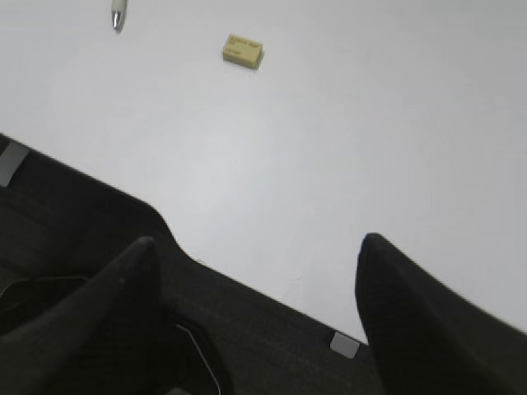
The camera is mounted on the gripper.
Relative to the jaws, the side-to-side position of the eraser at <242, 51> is 11 millimeters to the left.
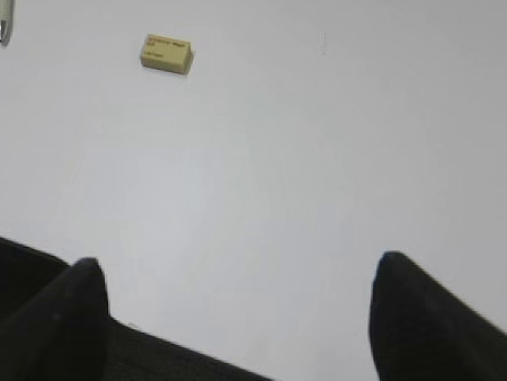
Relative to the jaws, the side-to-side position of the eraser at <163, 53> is 49 millimeters to the left.
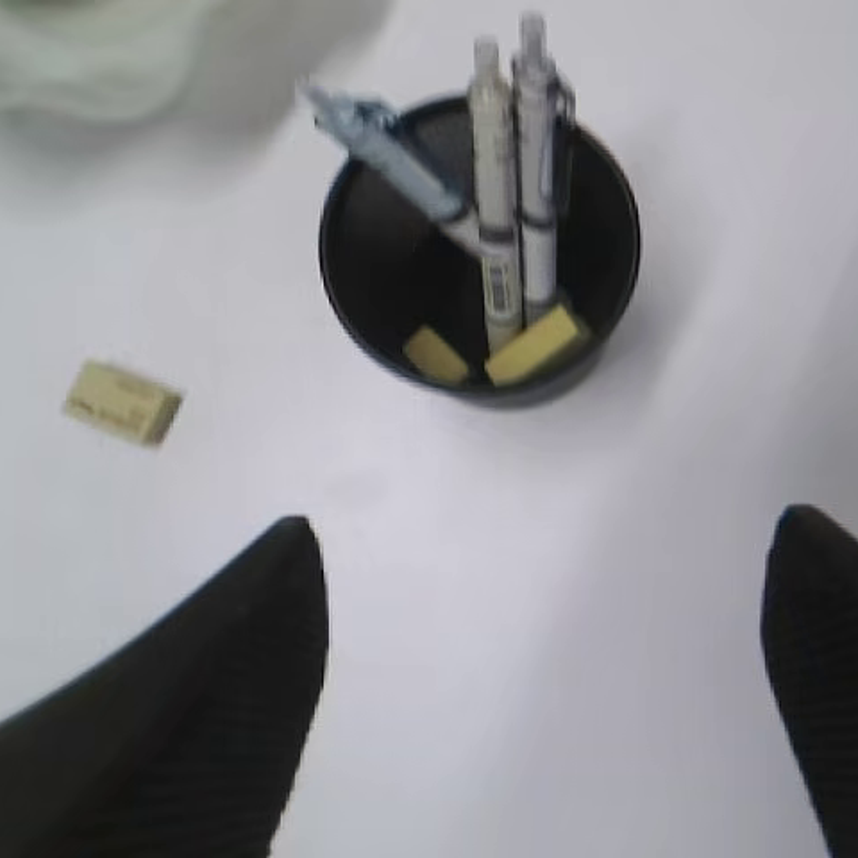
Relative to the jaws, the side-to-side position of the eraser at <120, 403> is 144 millimeters to the left.
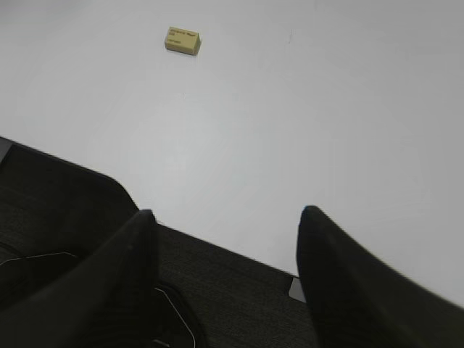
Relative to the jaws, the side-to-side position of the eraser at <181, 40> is 44 millimeters to the left.
